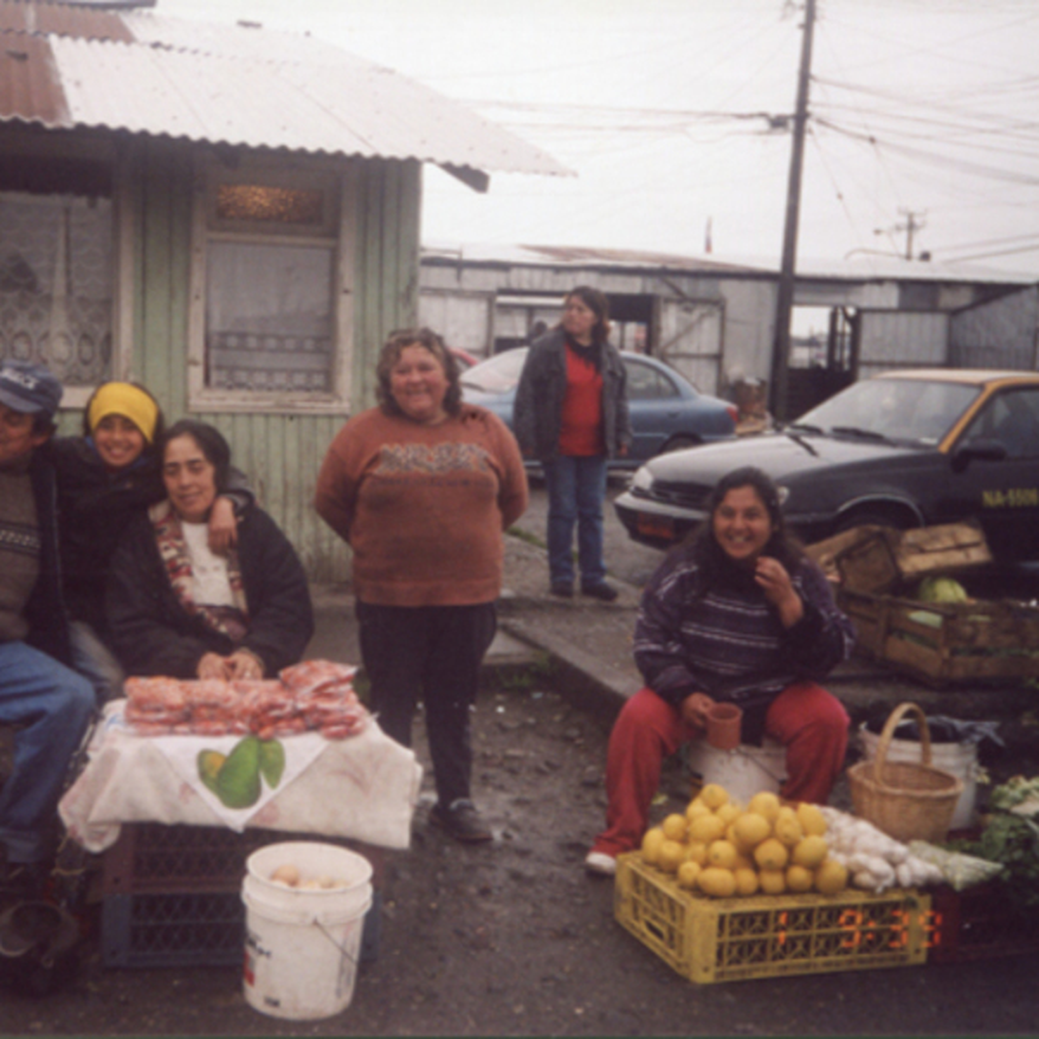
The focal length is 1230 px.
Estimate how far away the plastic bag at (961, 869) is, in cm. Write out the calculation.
Endpoints: (907, 845), (1000, 872)
Physical span ≈ 29.7 cm
Span in pixels = √((1000 - 907)² + (872 - 845)²) = 97 px
Distance = focal length × physical span / span in pixels = 1230 × 29.7 / 97 = 376.6 cm
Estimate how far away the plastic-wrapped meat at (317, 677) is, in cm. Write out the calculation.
Endpoints: (283, 685), (355, 666)
Physical span ≈ 22.6 cm
Span in pixels = √((355 - 283)² + (685 - 666)²) = 74 px
Distance = focal length × physical span / span in pixels = 1230 × 22.6 / 74 = 375.6 cm
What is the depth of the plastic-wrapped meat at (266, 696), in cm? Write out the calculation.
Endpoints: (236, 703), (293, 700)
Physical span ≈ 16.7 cm
Span in pixels = √((293 - 236)² + (703 - 700)²) = 57 px
Distance = focal length × physical span / span in pixels = 1230 × 16.7 / 57 = 360.4 cm
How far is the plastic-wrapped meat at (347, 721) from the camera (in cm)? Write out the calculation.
Endpoints: (319, 730), (369, 714)
Physical span ≈ 15.3 cm
Span in pixels = √((369 - 319)² + (730 - 714)²) = 52 px
Distance = focal length × physical span / span in pixels = 1230 × 15.3 / 52 = 361.9 cm
